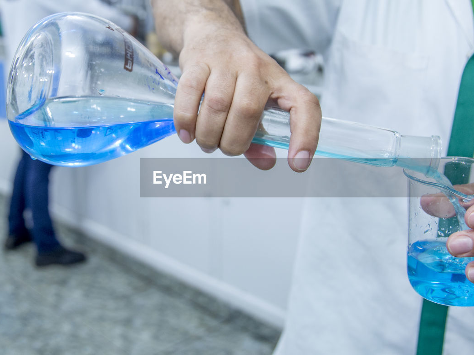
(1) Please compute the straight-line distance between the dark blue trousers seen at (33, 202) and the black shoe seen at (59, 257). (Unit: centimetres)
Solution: about 31.6 cm
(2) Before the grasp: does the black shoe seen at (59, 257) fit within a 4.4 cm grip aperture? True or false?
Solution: false
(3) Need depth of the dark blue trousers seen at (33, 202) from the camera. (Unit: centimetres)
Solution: about 348.0 cm
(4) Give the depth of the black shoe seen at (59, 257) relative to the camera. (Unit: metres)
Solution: about 3.599 m
